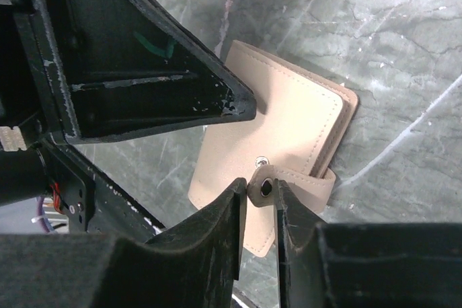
Operator: The distance from the gripper fingertips to the card holder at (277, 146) is what? A rough figure will do.
Robot: 2 centimeters.
